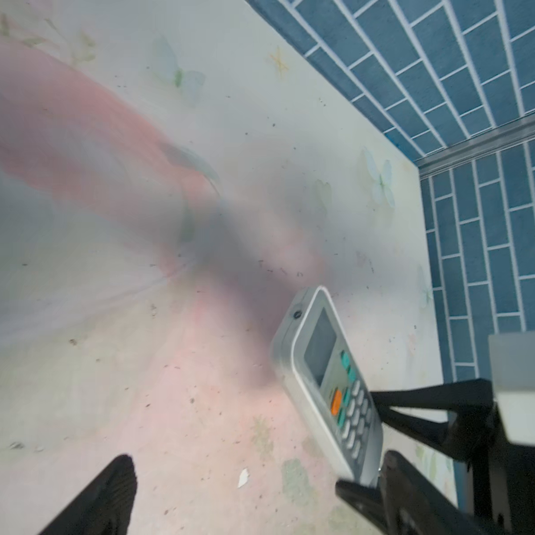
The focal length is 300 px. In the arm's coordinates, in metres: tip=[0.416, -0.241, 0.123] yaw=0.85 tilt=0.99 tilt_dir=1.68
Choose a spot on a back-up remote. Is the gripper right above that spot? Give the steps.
Back-up remote: at (318, 372)
Spot straight below the gripper: (111, 420)
Gap right in the image ≈ 0.062 m
Gap up in the image ≈ 0.024 m
Image right, in the arm's axes = (cos(yaw), sin(yaw)) = (cos(0.85), sin(0.85)) = (0.660, 0.751)
Image up, in the arm's axes = (-sin(yaw), cos(yaw)) = (-0.751, 0.660)
Move = gap right × image right + gap up × image up = 0.062 × (0.660, 0.751) + 0.024 × (-0.751, 0.660) = (0.023, 0.062) m
Goal = tip + move = (0.416, -0.241) + (0.023, 0.062) = (0.439, -0.179) m
Distance to move = √(0.023² + 0.062²) = 0.066 m
Lined up (within 0.02 m)? 0.066 ≥ 0.02, so no
